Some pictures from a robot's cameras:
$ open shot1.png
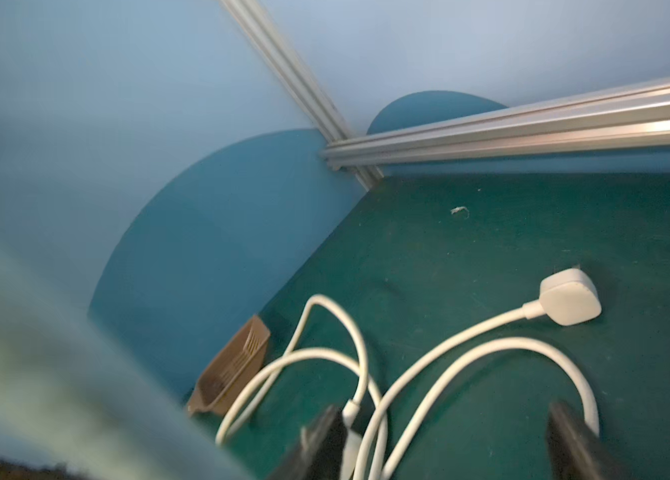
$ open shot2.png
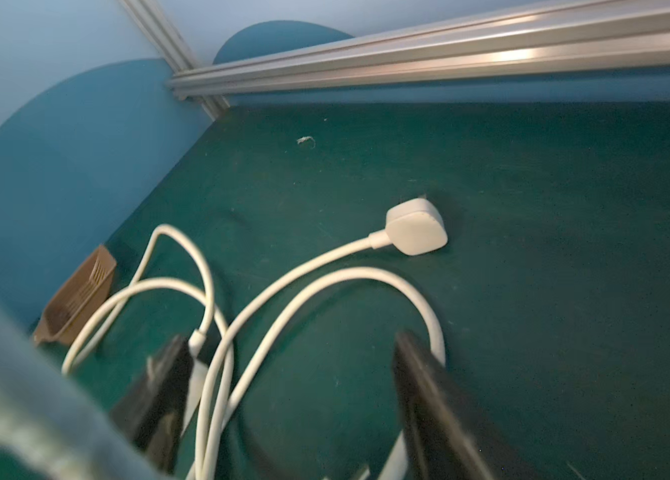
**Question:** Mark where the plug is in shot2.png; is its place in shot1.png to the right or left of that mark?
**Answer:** right

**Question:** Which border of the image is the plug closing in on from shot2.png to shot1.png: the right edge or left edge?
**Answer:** right edge

